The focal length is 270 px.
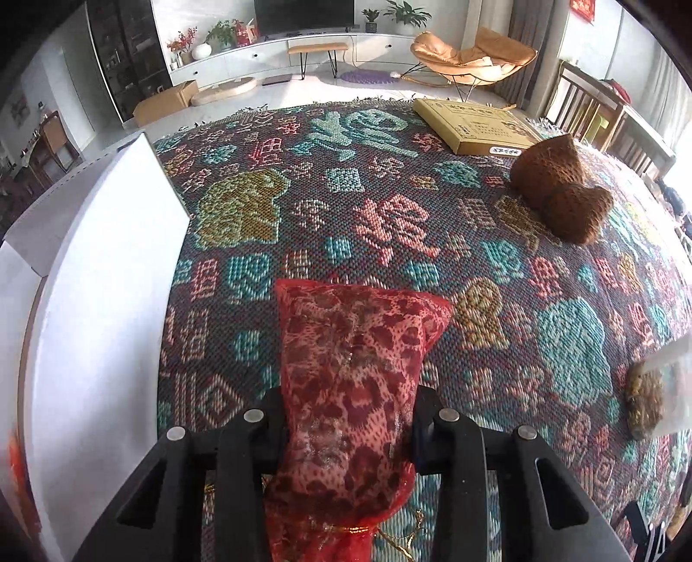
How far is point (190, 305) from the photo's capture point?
0.551ft

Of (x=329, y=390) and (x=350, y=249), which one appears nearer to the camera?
(x=329, y=390)

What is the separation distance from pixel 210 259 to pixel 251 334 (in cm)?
7.4

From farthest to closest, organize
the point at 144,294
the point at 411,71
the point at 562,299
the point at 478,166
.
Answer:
the point at 411,71
the point at 478,166
the point at 562,299
the point at 144,294

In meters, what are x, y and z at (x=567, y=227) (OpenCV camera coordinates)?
(0.204, -0.065, 0.182)

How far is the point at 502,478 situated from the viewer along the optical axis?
6.0 cm

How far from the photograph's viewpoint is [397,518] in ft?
0.36

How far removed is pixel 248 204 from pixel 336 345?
0.17 metres

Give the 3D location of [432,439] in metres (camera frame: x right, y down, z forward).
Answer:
(0.026, 0.045, 0.074)

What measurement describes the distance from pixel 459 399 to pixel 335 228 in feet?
0.49

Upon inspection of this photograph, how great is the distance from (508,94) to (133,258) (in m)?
2.76

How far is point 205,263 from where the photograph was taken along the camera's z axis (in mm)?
184

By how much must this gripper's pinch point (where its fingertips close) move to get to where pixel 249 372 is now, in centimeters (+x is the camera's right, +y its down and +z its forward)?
(-6.0, 1.1, 1.8)

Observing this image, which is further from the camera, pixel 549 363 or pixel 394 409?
pixel 549 363

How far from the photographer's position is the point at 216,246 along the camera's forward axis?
19.1cm

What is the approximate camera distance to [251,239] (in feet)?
0.64

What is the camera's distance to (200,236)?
7.83 inches

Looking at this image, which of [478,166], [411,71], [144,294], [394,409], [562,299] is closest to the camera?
[394,409]

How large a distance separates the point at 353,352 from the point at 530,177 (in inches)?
9.76

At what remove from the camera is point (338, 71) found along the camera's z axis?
169.4cm

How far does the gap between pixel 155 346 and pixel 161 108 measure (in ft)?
8.90

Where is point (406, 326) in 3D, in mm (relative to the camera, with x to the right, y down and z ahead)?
(23, 12, 106)

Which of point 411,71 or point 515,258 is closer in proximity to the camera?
point 515,258

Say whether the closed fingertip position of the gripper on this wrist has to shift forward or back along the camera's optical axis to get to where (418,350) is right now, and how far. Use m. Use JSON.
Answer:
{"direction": "back", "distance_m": 0.030}

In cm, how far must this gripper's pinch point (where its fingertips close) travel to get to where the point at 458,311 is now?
8.6

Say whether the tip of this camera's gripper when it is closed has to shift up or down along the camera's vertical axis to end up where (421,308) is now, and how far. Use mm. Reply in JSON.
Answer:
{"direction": "up", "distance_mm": 30}

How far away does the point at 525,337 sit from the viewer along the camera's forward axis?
158 millimetres
